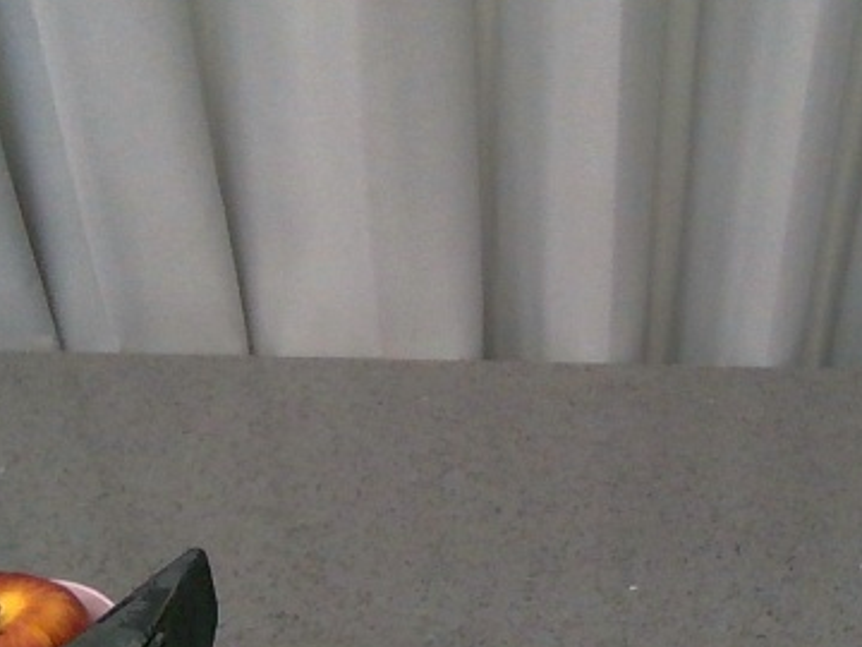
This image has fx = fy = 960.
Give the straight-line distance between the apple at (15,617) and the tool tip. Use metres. 0.342 m
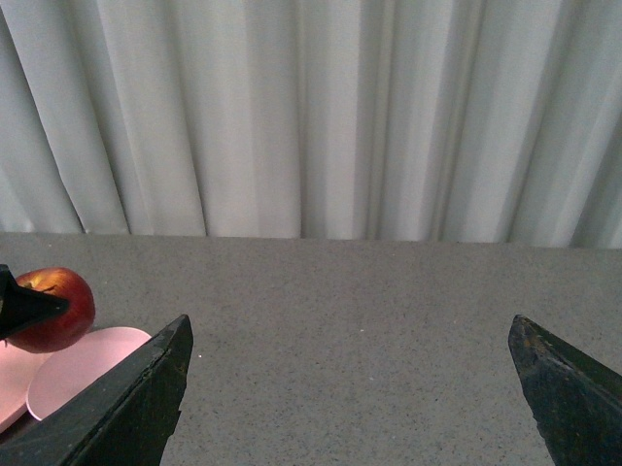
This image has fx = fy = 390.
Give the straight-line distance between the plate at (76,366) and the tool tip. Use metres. 0.441 m
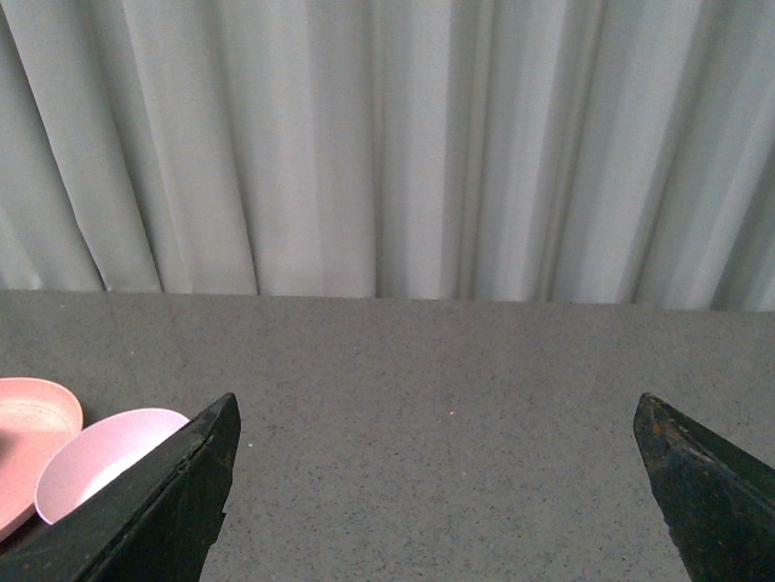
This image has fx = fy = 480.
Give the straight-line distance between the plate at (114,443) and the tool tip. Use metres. 0.430 m
